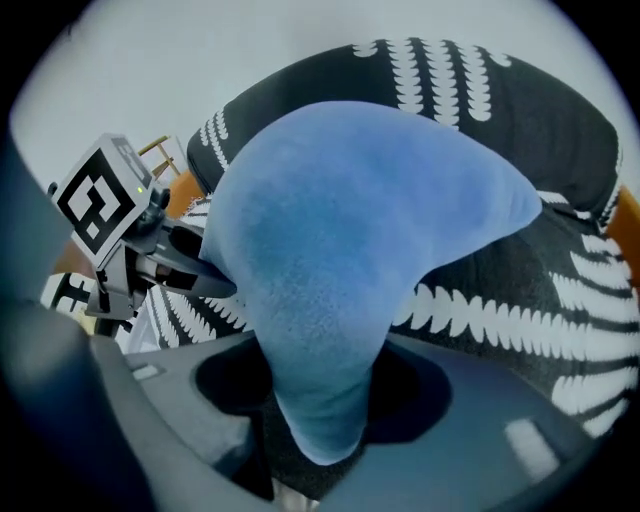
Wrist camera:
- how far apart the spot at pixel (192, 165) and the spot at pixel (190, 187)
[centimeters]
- 9.5 centimeters
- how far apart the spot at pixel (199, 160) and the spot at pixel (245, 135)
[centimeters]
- 31.3 centimeters
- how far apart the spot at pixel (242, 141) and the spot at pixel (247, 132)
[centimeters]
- 3.3 centimeters
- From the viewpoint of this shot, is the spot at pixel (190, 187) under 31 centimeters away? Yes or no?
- no
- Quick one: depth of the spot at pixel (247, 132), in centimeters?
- 29.4 centimeters
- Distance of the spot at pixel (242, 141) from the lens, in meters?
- 0.316 meters
